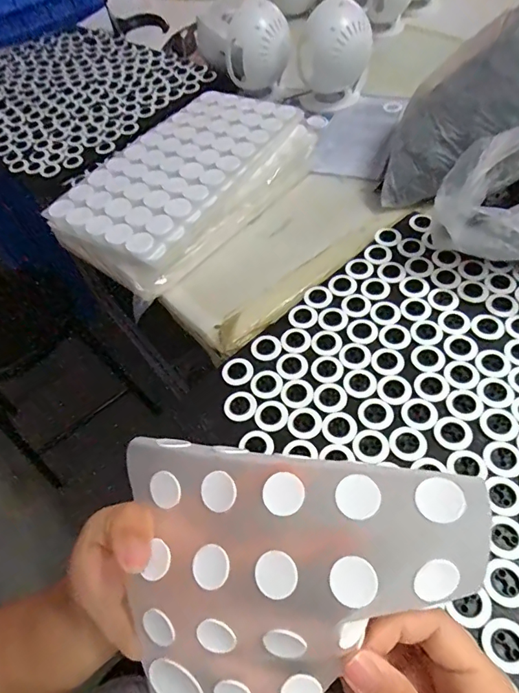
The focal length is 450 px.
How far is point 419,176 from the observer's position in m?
0.505

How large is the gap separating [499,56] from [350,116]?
0.918 feet

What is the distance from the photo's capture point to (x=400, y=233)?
0.499m

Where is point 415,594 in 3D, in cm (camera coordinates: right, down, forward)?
(5.9, 9.3, 17.2)

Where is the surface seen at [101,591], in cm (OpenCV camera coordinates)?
(-7.8, 12.1, 22.5)

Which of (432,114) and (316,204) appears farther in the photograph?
(316,204)

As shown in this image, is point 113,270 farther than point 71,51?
No

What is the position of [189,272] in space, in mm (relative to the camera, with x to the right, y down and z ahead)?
(-79, -83, 515)

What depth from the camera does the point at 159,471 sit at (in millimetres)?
222

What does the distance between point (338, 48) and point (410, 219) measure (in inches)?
10.75

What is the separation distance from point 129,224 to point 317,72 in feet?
1.158

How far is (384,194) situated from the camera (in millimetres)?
531

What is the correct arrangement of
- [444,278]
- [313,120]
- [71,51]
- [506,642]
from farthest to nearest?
[71,51] > [313,120] > [444,278] > [506,642]

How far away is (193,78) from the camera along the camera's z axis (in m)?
0.716

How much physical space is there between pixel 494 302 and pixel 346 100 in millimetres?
429

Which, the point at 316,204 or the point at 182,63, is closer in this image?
the point at 316,204

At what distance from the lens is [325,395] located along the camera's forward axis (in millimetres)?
394

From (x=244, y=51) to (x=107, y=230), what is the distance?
0.351 meters

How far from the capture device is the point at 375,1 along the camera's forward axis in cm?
75.8

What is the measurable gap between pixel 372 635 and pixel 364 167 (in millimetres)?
572

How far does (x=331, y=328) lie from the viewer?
43.5 cm

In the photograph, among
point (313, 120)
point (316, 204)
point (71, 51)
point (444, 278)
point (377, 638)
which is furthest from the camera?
point (71, 51)

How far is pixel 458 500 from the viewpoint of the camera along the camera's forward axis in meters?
0.174
